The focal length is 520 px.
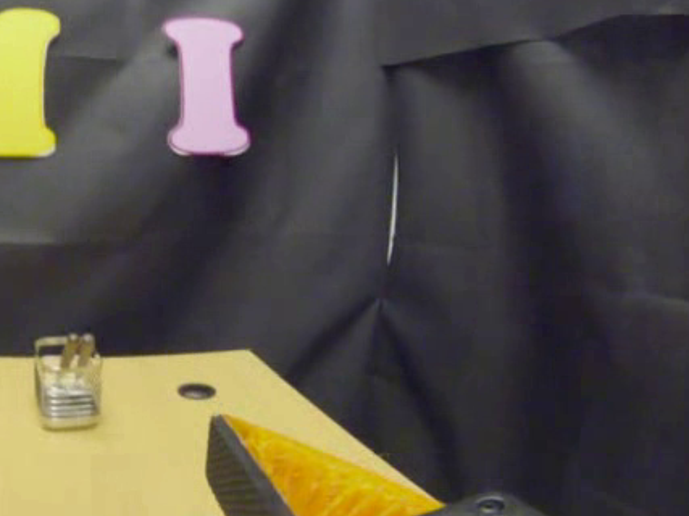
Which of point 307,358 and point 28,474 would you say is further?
point 307,358

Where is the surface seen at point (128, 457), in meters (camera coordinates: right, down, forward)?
(-0.210, 0.260, 0.502)

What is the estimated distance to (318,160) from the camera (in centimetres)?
105.3

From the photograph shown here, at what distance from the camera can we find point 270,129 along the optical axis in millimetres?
1004

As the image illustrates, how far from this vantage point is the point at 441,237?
3.403ft

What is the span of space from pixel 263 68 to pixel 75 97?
381 millimetres

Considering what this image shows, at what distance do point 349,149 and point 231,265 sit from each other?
0.37 meters

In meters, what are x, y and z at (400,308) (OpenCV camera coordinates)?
(0.129, 0.124, 1.123)

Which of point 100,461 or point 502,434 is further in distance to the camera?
point 502,434

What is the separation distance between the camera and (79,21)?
75.8cm

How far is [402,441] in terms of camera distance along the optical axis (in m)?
1.09

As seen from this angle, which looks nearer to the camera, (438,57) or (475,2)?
(475,2)

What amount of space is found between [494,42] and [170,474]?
3.039 ft

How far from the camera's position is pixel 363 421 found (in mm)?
1187

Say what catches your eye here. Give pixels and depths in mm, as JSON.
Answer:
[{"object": "metal holder", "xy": [68, 381], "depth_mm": 530}]

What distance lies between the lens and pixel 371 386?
1175 millimetres

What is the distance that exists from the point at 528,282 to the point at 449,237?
0.689ft

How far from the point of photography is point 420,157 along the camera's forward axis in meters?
1.07
